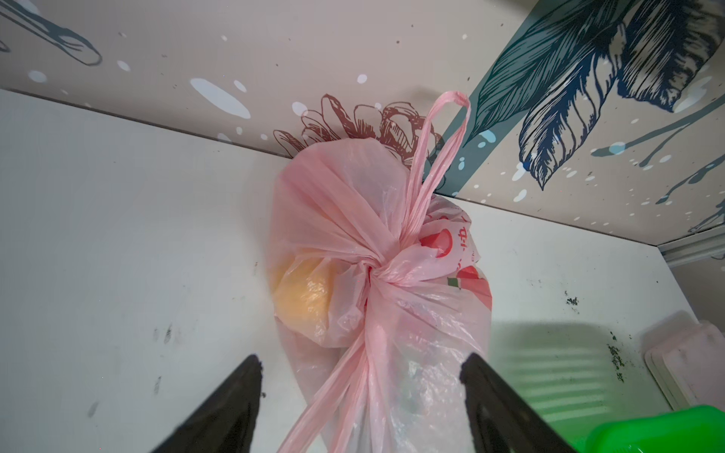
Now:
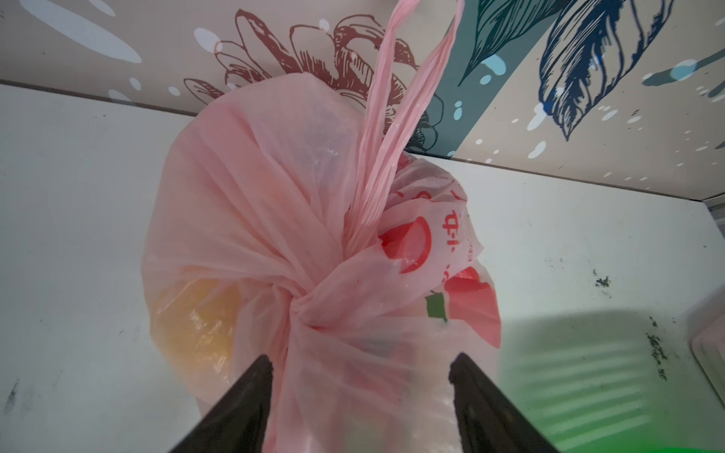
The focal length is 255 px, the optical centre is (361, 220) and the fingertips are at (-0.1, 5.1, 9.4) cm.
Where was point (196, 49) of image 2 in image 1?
[289, 113]
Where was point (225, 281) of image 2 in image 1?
[326, 260]
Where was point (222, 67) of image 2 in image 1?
[303, 125]
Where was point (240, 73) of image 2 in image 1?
[314, 129]
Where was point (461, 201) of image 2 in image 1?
[468, 222]
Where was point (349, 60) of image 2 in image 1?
[389, 126]
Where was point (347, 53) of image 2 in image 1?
[389, 122]
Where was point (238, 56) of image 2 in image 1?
[316, 119]
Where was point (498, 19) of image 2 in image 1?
[490, 110]
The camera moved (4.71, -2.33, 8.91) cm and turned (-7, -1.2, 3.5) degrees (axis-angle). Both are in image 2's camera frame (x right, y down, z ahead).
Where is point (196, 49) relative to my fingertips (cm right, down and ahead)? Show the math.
In image 1: (289, 113)
Lens distortion: small
Corrected for the turn = (289, 113) rotated by (7, 1.2, -3.5) degrees = (283, 80)
Disparity in x = 283 − 196 = 87 px
Pixels from centre = 283 − 361 = -78 px
Depth = (focal length × move right − pixels from centre × move ahead) ÷ disparity = (255 × 4.71 − (-78) × 8.91) ÷ 87 = (1201.05 − (-694.98)) ÷ 87 = 1896.03 ÷ 87 = 21.8 cm
Right of the camera ≈ -14.1 cm
Down from the camera ≈ -13.7 cm
Offset = (right, down, depth) − fingertips = (-14.1, -13.7, 21.8) − (-0.1, 5.1, 9.4) = (-14.0, -18.8, 12.4) cm
Would closing now pinch that exact spot? no
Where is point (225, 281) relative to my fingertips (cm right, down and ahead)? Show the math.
In image 1: (326, 260)
Lens distortion: small
Corrected for the turn = (326, 260) rotated by (7, 1.2, -3.5) degrees = (333, 230)
Disparity in x = 333 − 225 = 108 px
Pixels from centre = 333 − 361 = -28 px
Depth = (focal length × move right − pixels from centre × move ahead) ÷ disparity = (255 × 4.71 − (-28) × 8.91) ÷ 108 = (1201.05 − (-249.48)) ÷ 108 = 1450.53 ÷ 108 = 13.4 cm
Right of the camera ≈ -7.1 cm
Down from the camera ≈ 3.0 cm
Offset = (right, down, depth) − fingertips = (-7.1, 3.0, 13.4) − (-0.1, 5.1, 9.4) = (-7.0, -2.1, 4.0) cm
Would closing now pinch that exact spot? no
